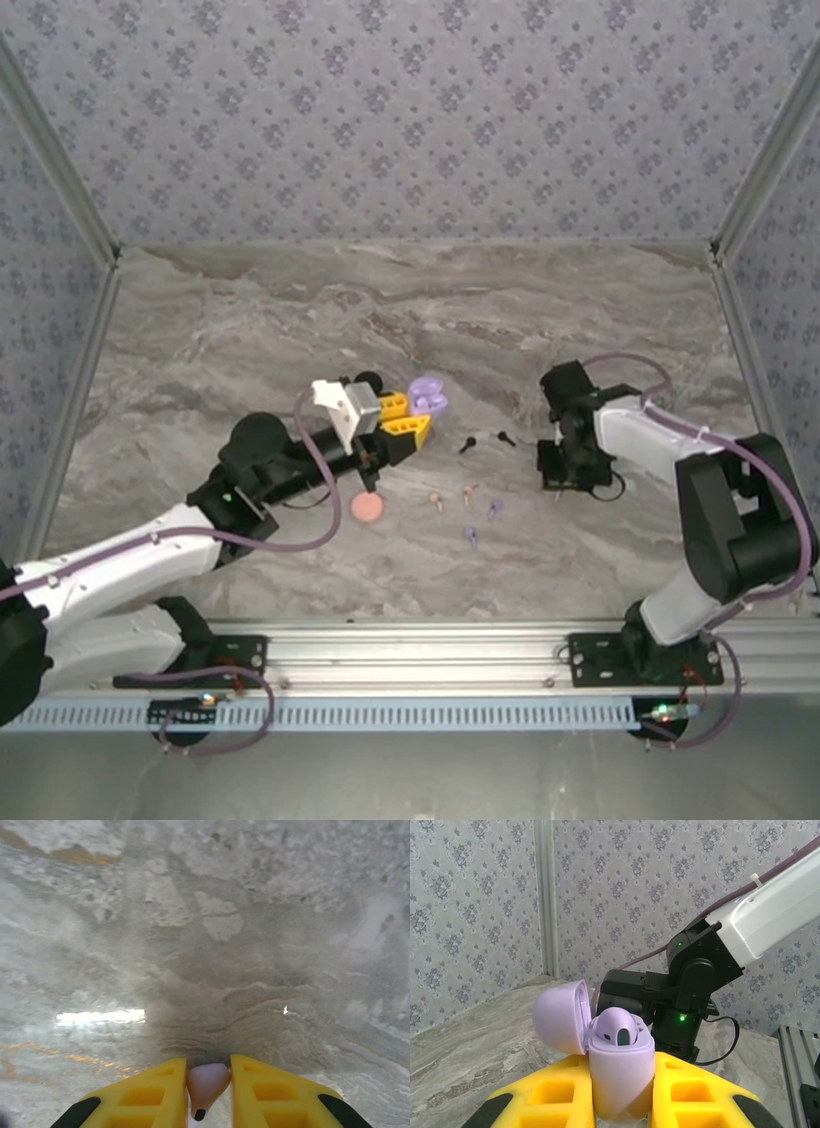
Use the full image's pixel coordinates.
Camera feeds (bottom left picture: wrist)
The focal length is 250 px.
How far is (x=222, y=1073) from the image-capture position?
0.289 feet

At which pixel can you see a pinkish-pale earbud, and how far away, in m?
(206, 1082), 0.085 m

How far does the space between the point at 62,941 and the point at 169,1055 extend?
0.180ft

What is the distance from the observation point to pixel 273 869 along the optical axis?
7.0cm

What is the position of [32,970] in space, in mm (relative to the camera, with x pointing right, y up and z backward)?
(-59, 1, -84)

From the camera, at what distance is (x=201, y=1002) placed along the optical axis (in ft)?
0.28

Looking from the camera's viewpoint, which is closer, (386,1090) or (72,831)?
(72,831)

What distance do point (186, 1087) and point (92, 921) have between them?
0.06 metres

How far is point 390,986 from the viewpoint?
0.270 feet

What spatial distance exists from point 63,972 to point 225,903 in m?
0.06

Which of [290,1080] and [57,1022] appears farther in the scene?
[57,1022]

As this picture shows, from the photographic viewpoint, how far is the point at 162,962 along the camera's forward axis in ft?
0.27

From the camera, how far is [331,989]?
8.3 cm

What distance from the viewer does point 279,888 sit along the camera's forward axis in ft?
0.24

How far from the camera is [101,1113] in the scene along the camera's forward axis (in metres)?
0.06

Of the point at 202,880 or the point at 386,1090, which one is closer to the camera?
the point at 202,880

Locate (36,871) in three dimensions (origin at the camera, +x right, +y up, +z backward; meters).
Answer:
(-0.050, 0.030, -0.073)

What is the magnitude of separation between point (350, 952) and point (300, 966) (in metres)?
0.02
